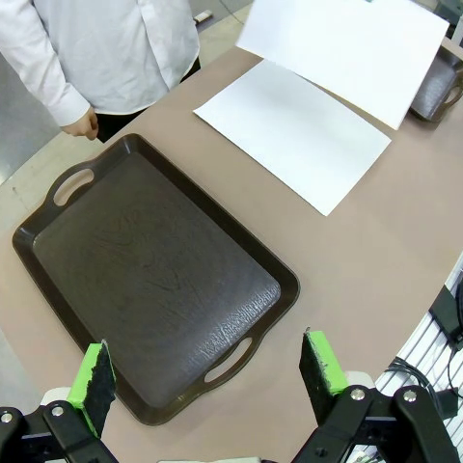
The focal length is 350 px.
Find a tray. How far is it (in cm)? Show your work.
Location: (141, 264)
Opposite edges: (78, 344), (218, 204)
Size in pixels = √((218 − 78)² + (344 − 204)²) = 198 px
Physical size ≈ 29.1 cm
Distance = focal length × physical size ÷ size in pixels = 350 × 29.1 ÷ 198 = 51.4 cm
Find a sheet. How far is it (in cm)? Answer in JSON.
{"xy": [290, 125], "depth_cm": 57.7}
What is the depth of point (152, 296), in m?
0.50
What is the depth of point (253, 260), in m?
0.50
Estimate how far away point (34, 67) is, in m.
0.58
